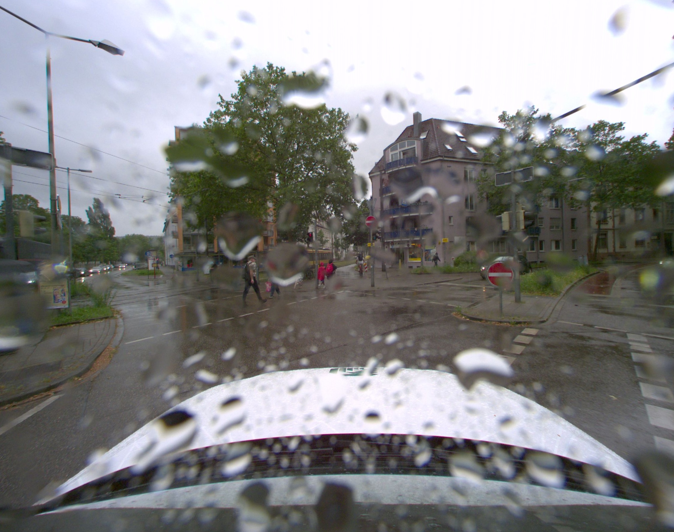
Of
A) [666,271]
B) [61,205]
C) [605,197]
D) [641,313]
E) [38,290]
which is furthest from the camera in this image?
[605,197]

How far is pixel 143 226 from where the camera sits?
3324 cm

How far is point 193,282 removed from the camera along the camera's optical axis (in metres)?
25.8

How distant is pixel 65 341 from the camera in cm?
407

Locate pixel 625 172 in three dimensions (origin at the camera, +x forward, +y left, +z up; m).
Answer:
(28.15, -29.64, 9.47)

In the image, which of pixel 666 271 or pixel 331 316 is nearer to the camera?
pixel 331 316

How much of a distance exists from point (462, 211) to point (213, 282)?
26.4m

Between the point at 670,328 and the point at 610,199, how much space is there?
37515mm

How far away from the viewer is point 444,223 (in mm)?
31083

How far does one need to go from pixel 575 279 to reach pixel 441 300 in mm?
11071

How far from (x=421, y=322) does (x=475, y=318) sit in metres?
1.30

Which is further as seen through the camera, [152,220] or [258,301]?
[152,220]

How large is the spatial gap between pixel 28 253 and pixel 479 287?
8.27 meters

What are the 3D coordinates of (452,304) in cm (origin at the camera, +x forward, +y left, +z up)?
(730, -297, -96)

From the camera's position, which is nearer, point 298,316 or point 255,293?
point 298,316

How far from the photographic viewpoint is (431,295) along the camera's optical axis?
7.59 metres

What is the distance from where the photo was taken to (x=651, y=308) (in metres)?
7.38

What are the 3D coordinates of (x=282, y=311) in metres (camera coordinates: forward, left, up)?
(8.74, 1.58, -1.32)

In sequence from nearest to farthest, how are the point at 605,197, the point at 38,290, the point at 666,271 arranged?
the point at 38,290
the point at 666,271
the point at 605,197

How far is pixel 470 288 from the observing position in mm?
7202

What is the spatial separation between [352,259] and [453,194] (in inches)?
847

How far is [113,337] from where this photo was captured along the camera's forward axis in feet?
21.9

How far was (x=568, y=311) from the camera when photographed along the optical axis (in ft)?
20.8
